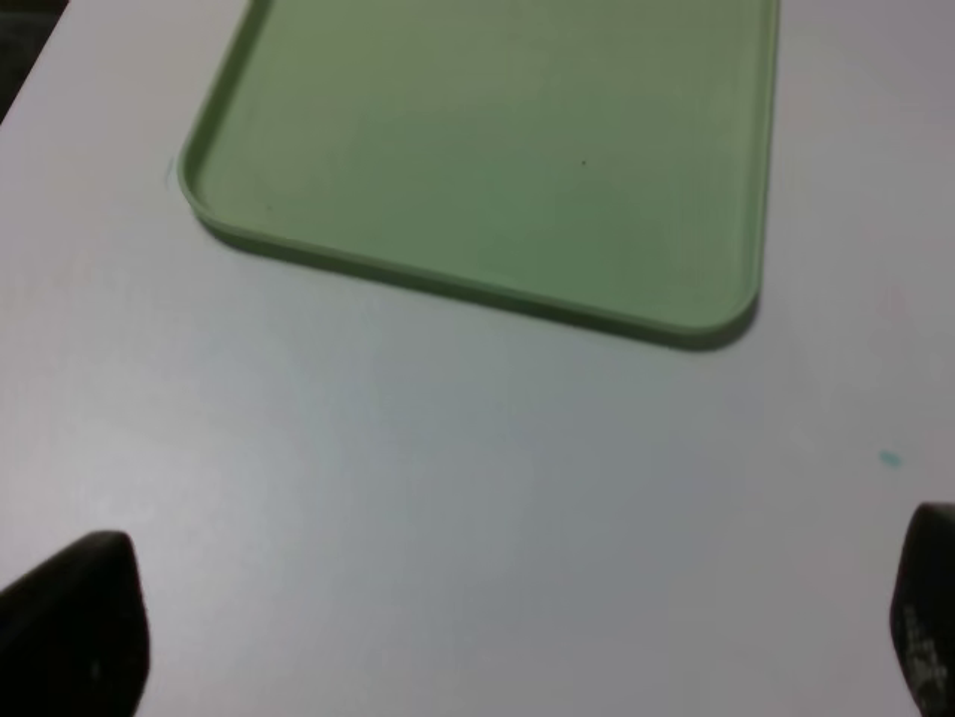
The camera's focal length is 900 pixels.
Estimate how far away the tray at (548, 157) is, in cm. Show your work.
True span ≈ 28.1 cm
Edge pixels: (190, 139), (766, 174)
Span in the image = √((766 - 190)² + (174 - 139)²) = 577 px
Depth = focal length · true span / span in the image = 900 · 28.1 / 577 = 43.8 cm
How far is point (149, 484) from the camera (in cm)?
36.2
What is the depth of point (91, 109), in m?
0.438
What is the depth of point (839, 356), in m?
0.422
